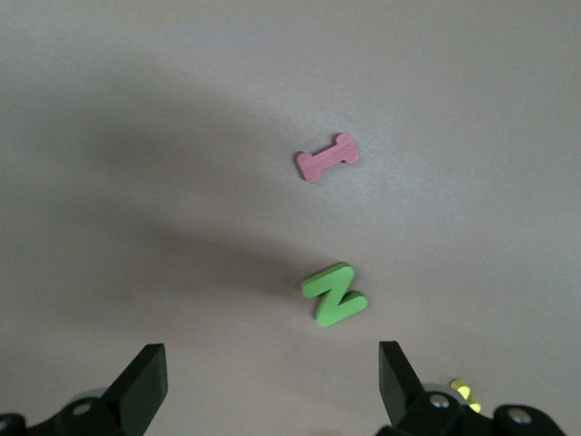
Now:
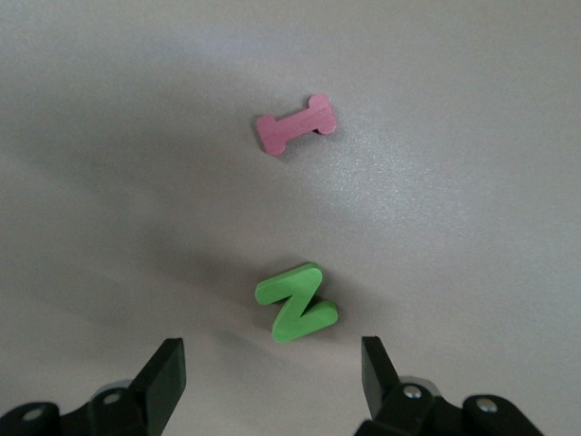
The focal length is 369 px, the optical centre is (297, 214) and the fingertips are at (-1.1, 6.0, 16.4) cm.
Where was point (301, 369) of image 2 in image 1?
[340, 347]
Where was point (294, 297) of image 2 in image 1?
[333, 290]
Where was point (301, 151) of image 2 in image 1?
[331, 177]
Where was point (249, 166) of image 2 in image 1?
[291, 191]
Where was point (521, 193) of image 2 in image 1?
[504, 196]
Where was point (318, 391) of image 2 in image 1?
[354, 363]
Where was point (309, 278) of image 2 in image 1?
[343, 275]
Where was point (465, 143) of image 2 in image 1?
[458, 161]
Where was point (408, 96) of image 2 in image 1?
[411, 128]
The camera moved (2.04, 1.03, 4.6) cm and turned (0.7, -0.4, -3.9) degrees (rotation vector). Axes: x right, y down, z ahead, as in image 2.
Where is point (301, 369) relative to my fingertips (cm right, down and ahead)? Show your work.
Same point in image 1: (340, 347)
Lens distortion: small
Without the rotation = (340, 347) rotated by (-0.7, 0.4, 3.9) degrees = (333, 355)
Shift in x = 333 - 301 = 32 px
Pixels from centre = 333 - 297 = 36 px
Depth = (focal length × move right - pixels from centre × move ahead) / shift = (369 × 2.04 - 36 × 4.6) / 32 = (752.76 - 165.6) / 32 = 587.16 / 32 = 18.3 cm
Right of the camera = (x - centre x) × depth / focal length = (301 - 297) × 18.3 / 369 = 0.2 cm
Down from the camera = (y - centre y) × depth / focal length = (369 - 214) × 18.3 / 369 = 7.7 cm
From the fingertips = (right, down, depth) - fingertips = (0.2, 7.7, 18.3) - (-1.1, 6.0, 16.4) = (1.3, 1.7, 1.9) cm
Would closing now pinch that exact spot? no
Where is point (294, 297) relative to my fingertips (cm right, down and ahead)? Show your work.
Same point in image 1: (333, 290)
Lens distortion: small
Without the rotation = (333, 290) rotated by (-0.7, 0.4, 3.9) degrees = (330, 297)
Shift in x = 330 - 294 = 36 px
Pixels from centre = 330 - 297 = 33 px
Depth = (focal length × move right - pixels from centre × move ahead) / shift = (369 × 2.04 - 33 × 4.6) / 36 = (752.76 - 151.8) / 36 = 600.96 / 36 = 16.7 cm
Right of the camera = (x - centre x) × depth / focal length = (294 - 297) × 16.7 / 369 = -0.1 cm
Down from the camera = (y - centre y) × depth / focal length = (297 - 214) × 16.7 / 369 = 3.8 cm
From the fingertips = (right, down, depth) - fingertips = (-0.1, 3.8, 16.7) - (-1.1, 6.0, 16.4) = (1.0, -2.2, 0.3) cm
Would closing now pinch that exact spot? no
